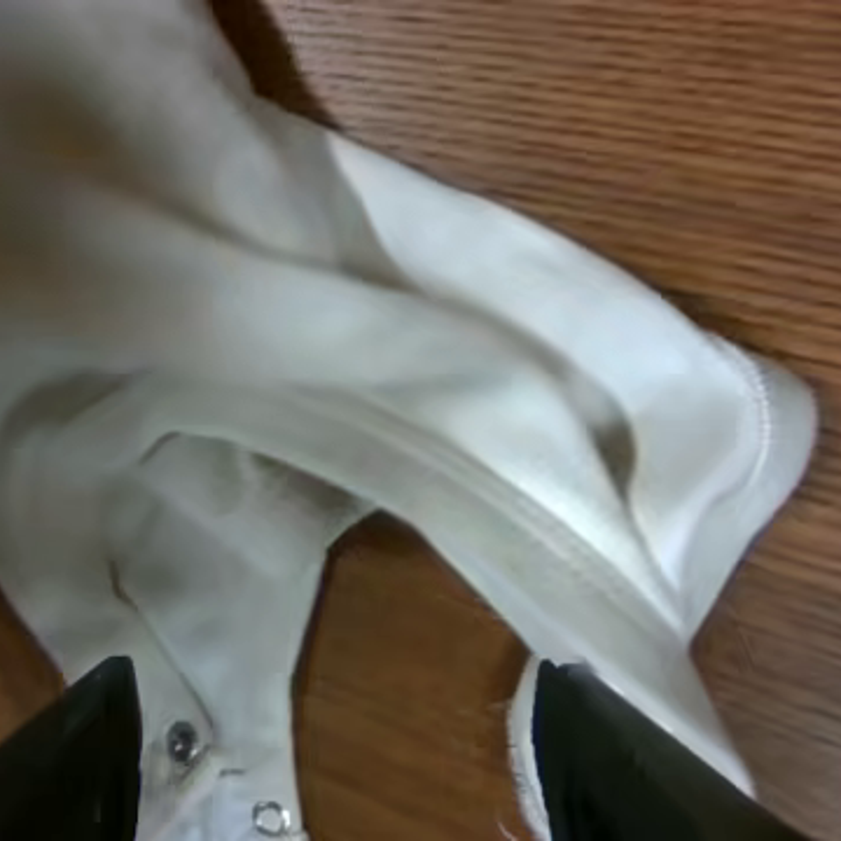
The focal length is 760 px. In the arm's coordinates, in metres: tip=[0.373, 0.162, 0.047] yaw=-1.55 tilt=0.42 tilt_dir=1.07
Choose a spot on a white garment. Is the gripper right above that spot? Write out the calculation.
White garment: pixel (199, 339)
Going straight down, the gripper lands at: (455, 550)
Offset right in the image: about -0.053 m
Offset up in the image: about 0.037 m
Image right, in the arm's axes = (cos(yaw), sin(yaw)) = (cos(-1.55), sin(-1.55)) = (0.021, -1.000)
Image up, in the arm's axes = (-sin(yaw), cos(yaw)) = (1.000, 0.021)
Move = offset right * image right + offset up * image up = -0.053 * (0.021, -1.000) + 0.037 * (1.000, 0.021) = (0.036, 0.054) m
New position = tip + move = (0.373, 0.162) + (0.036, 0.054) = (0.409, 0.216) m
Length of the move = sqrt(0.036^2 + 0.054^2) = 0.065 m
Lined up (within 0.02 m)? 0.065 >= 0.02, so no
